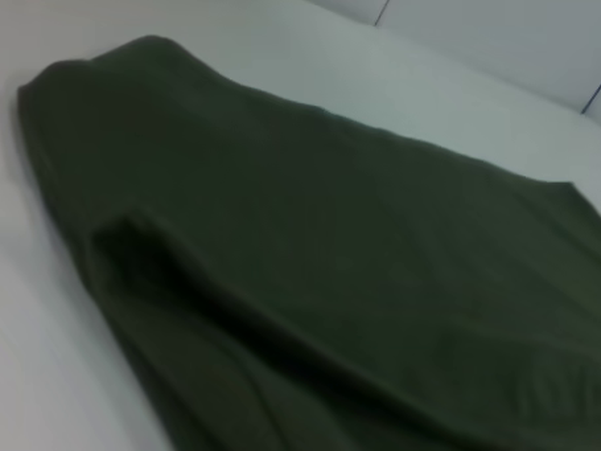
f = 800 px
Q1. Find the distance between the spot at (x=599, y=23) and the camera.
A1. ~112.2 centimetres

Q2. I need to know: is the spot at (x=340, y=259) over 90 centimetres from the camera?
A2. no

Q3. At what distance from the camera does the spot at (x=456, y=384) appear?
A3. ~35.1 centimetres

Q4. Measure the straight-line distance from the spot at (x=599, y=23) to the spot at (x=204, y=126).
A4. ~82.5 centimetres

